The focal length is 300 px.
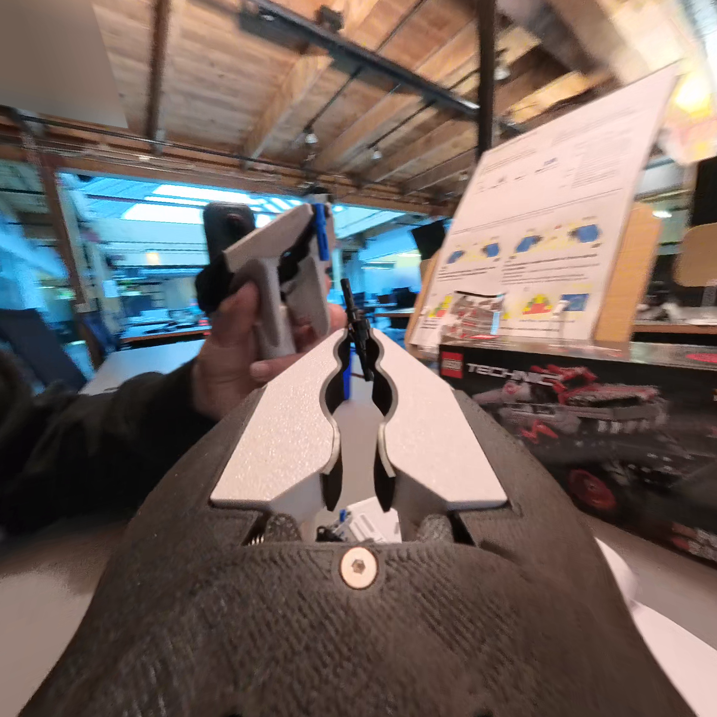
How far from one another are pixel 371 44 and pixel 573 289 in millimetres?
4142

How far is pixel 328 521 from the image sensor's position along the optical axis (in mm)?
282

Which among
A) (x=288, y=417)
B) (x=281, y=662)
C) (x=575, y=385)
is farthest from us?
(x=575, y=385)

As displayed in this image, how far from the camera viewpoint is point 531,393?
28.6cm

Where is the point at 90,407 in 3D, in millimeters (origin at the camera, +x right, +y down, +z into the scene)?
(-253, 46, 285)

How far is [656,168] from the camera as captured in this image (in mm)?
4751

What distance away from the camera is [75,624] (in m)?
0.21

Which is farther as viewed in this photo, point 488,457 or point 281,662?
point 488,457

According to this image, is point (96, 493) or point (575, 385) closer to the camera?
point (575, 385)

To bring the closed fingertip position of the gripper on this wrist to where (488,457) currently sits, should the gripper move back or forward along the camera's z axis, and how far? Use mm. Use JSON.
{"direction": "back", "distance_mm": 80}

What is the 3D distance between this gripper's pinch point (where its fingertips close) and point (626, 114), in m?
0.56

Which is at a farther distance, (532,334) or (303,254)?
(532,334)

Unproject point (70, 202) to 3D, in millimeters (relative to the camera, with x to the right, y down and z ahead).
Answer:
(-4307, -2336, 4497)

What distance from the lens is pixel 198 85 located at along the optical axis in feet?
11.36

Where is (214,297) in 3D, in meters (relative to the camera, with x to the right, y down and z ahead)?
(-0.091, -0.039, 0.191)

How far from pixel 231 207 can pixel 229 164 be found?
19.694 feet

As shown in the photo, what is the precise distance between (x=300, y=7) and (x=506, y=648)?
4.06m

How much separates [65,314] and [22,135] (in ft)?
7.79

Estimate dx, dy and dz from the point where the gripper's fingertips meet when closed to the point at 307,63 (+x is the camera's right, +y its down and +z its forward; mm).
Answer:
(-532, -3042, 2962)

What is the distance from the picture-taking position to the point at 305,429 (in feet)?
0.26

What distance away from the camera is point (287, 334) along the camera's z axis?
0.21 m

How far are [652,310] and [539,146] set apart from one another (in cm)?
126.8

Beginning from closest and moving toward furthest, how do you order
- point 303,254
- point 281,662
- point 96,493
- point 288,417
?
1. point 281,662
2. point 288,417
3. point 303,254
4. point 96,493

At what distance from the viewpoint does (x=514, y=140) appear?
0.57 metres

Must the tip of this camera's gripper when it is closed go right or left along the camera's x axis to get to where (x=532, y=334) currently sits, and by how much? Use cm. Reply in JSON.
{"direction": "right", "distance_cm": 23.3}

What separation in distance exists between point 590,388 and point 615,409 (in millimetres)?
22

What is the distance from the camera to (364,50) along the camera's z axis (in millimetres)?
2665
